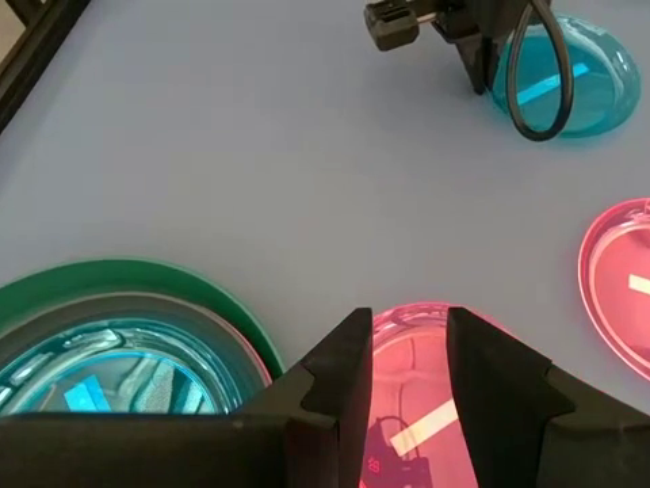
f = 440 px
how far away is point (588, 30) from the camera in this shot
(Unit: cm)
Around 39.4 centimeters
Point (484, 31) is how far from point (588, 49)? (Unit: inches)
Around 5.5 inches
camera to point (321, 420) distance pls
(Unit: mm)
Around 55 millimeters
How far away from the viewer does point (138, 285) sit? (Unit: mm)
Around 294 millimeters
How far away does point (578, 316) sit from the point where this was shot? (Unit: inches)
Around 11.9 inches
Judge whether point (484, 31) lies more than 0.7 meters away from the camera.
No
